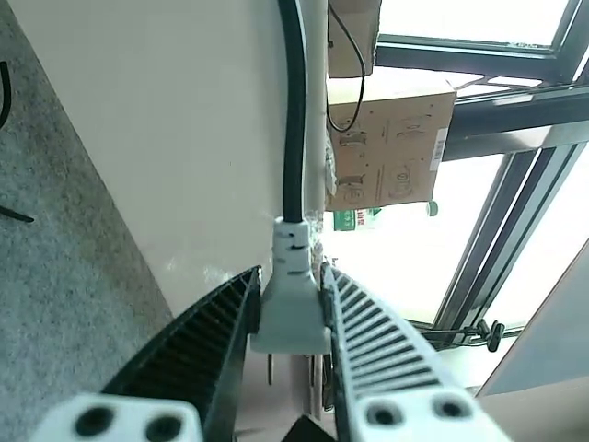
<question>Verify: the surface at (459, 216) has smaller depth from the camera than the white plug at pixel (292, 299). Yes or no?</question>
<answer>no</answer>
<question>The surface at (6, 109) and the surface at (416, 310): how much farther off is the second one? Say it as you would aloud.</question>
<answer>twenty-six inches</answer>
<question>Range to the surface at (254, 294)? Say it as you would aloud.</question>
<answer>five inches</answer>
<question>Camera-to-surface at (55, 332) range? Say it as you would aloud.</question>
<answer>fourteen inches</answer>
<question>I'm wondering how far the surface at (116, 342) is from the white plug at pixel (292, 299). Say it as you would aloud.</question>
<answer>sixteen inches</answer>
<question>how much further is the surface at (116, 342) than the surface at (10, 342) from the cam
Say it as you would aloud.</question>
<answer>seven inches</answer>
